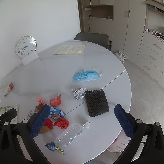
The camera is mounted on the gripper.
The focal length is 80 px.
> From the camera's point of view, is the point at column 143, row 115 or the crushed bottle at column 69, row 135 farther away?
the point at column 143, row 115
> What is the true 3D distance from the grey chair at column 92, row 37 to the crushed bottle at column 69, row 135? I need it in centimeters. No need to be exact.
99cm
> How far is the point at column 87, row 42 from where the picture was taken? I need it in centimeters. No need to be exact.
83cm
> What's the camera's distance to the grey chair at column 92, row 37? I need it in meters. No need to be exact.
0.85m
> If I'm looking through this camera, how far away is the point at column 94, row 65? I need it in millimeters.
548mm
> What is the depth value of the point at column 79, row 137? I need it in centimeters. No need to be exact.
27cm
